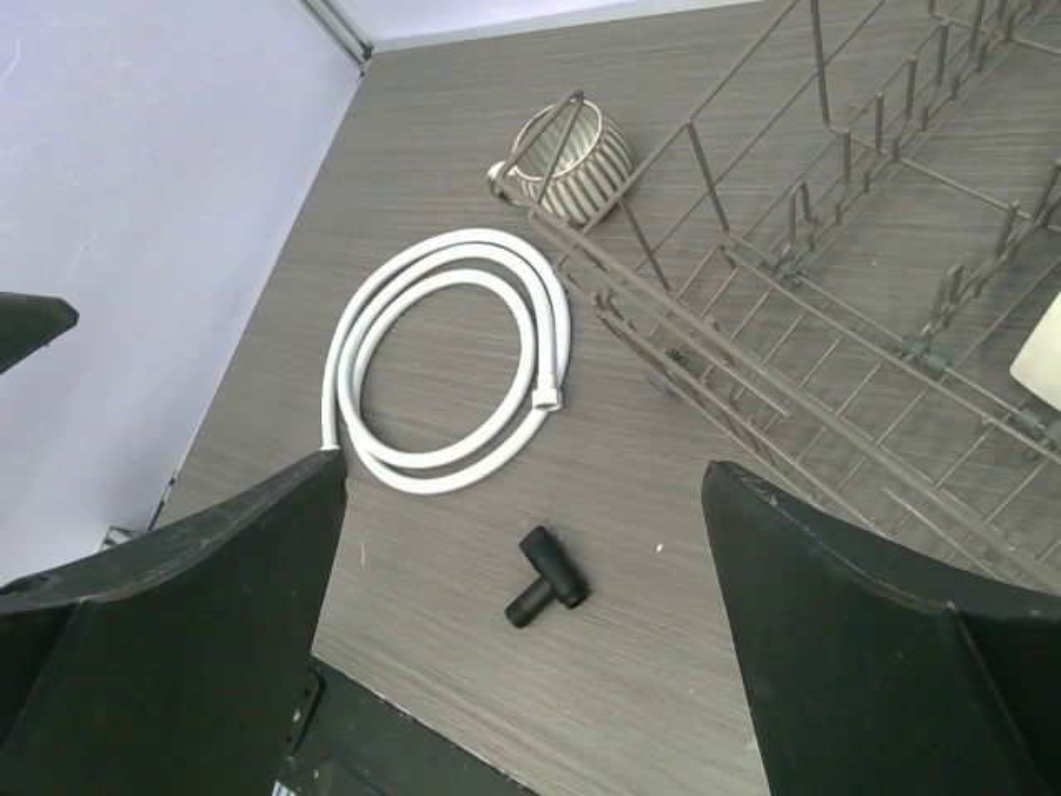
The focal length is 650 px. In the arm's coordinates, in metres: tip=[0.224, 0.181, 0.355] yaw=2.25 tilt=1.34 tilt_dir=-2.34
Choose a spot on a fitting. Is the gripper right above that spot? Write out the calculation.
Fitting: at (547, 581)
Spot straight below the gripper: (773, 620)
Error right in the picture ≈ -0.154 m
Error up in the picture ≈ 0.033 m
Picture right, in the arm's axes = (cos(yaw), sin(yaw)) = (cos(2.25), sin(2.25)) = (-0.628, 0.778)
Picture up, in the arm's axes = (-sin(yaw), cos(yaw)) = (-0.778, -0.628)
Move = error right · picture right + error up · picture up = -0.154 · (-0.628, 0.778) + 0.033 · (-0.778, -0.628) = (0.071, -0.141) m
New position = tip + move = (0.224, 0.181) + (0.071, -0.141) = (0.295, 0.040) m
Length of the move = √(0.071² + (-0.141)²) = 0.158 m
Lined up (within 0.02 m)? 0.158 ≥ 0.02, so no
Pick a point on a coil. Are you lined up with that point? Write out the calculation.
Coil: at (557, 332)
Spot straight below the gripper: (773, 620)
Error right in the picture ≈ -0.142 m
Error up in the picture ≈ 0.242 m
Picture right, in the arm's axes = (cos(yaw), sin(yaw)) = (cos(2.25), sin(2.25)) = (-0.628, 0.778)
Picture up, in the arm's axes = (-sin(yaw), cos(yaw)) = (-0.778, -0.628)
Move = error right · picture right + error up · picture up = -0.142 · (-0.628, 0.778) + 0.242 · (-0.778, -0.628) = (-0.099, -0.262) m
New position = tip + move = (0.224, 0.181) + (-0.099, -0.262) = (0.125, -0.081) m
Length of the move = √((-0.099)² + (-0.262)²) = 0.280 m
Lined up (within 0.02 m)? 0.280 ≥ 0.02, so no
